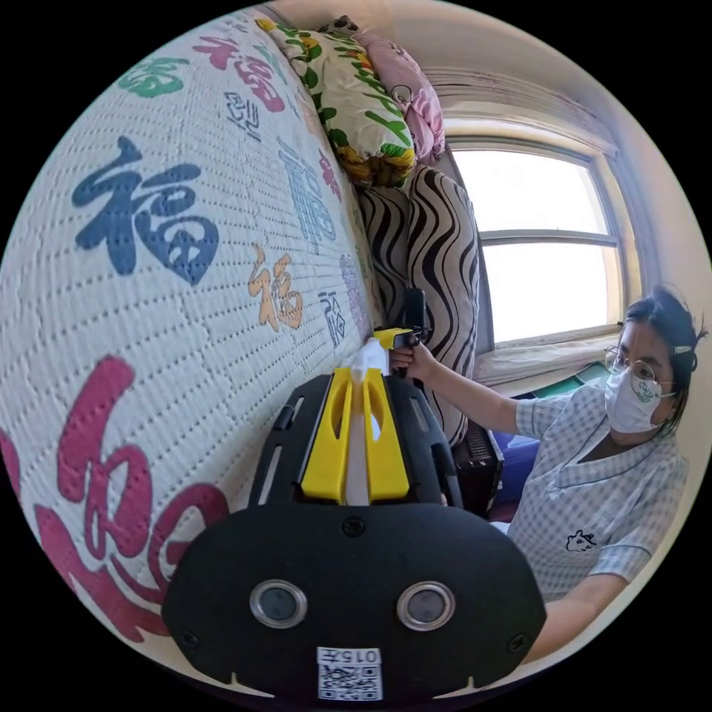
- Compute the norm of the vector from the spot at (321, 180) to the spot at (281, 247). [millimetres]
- About 249 millimetres, straight-line.
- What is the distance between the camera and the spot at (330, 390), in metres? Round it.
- About 0.10 metres from the camera.
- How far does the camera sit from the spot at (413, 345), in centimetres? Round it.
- The camera is 42 centimetres from the spot at (413, 345).
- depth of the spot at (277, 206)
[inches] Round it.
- Roughly 6 inches.
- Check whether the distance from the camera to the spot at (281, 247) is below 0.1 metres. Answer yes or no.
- No
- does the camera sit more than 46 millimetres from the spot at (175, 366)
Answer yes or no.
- Yes
